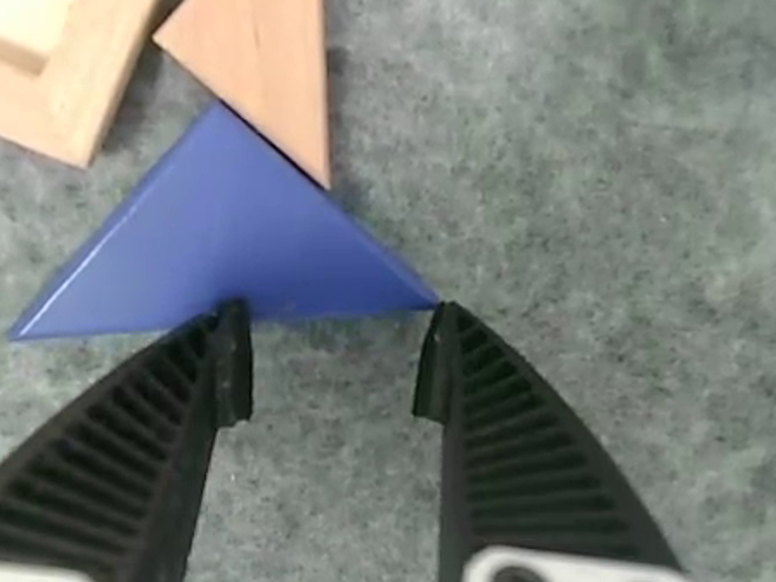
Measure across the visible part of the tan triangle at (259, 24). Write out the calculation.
Physical size ≈ 2.3 cm
Endpoints: (158, 28), (322, 22)
Size in the image = √((322 - 158)² + (28 - 22)²) = 164 px
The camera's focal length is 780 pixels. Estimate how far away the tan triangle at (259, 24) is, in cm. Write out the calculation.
Distance from the camera = focal length · physical size / size in the image = 780 · 2.3 / 164 = 10.9 cm
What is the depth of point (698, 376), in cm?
13.7
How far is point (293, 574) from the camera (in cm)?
13.4
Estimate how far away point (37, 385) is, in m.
0.125
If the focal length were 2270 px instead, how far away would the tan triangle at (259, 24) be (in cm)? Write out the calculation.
Distance from the camera = focal length · physical size / size in the image = 2270 · 2.3 / 164 = 31.8 cm
